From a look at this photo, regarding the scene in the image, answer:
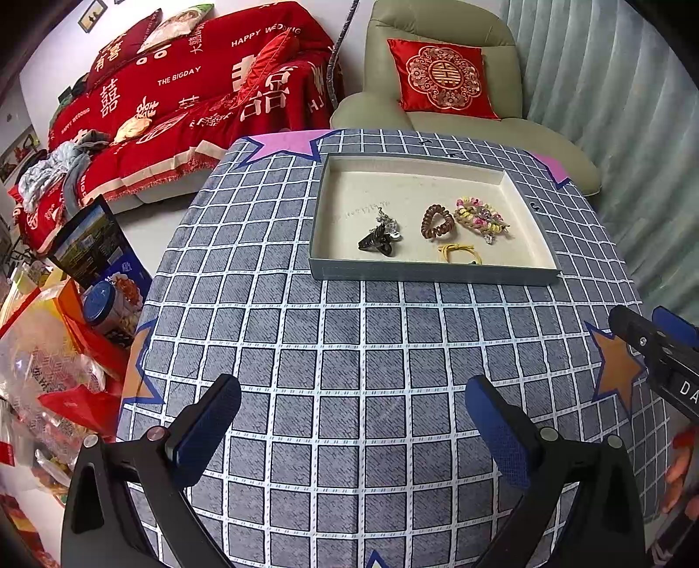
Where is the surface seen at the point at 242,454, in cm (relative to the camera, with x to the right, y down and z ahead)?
(-9.7, 13.6, 19.4)

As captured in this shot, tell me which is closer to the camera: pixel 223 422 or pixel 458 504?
pixel 223 422

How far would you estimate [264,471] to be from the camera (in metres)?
0.188

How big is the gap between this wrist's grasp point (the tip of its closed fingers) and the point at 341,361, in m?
0.112

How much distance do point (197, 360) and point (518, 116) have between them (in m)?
1.515

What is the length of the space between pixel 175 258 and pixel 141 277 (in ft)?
0.959

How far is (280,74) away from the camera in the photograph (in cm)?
63.2

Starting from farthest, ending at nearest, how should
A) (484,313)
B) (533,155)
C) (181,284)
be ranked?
(533,155) > (181,284) > (484,313)

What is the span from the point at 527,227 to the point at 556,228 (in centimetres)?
8.7

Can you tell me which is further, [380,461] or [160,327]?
[160,327]

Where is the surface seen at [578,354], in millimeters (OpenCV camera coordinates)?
(269, 65, 232)

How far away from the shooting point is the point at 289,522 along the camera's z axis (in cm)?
16.4

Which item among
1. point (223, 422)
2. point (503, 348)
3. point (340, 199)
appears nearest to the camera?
point (223, 422)

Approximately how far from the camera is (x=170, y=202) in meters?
1.188

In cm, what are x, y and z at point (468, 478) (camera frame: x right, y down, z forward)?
(10.0, 15.6, 18.1)

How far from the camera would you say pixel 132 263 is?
0.443 m

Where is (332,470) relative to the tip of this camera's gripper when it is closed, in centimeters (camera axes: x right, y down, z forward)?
(-1.6, 10.7, 6.0)

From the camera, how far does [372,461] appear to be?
0.195 meters

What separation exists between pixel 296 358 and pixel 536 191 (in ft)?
1.632

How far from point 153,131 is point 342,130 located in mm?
1124

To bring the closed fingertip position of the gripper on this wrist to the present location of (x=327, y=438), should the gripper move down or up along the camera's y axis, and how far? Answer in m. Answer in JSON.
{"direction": "down", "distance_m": 0.082}

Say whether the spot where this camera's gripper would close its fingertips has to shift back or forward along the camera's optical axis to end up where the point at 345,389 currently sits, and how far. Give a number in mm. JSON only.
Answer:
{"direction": "forward", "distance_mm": 97}

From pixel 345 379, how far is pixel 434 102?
1054mm

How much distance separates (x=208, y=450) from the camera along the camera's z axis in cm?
7.2

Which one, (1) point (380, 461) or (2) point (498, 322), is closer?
(1) point (380, 461)

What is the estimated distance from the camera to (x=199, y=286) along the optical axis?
0.284m

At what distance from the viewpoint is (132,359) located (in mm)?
230
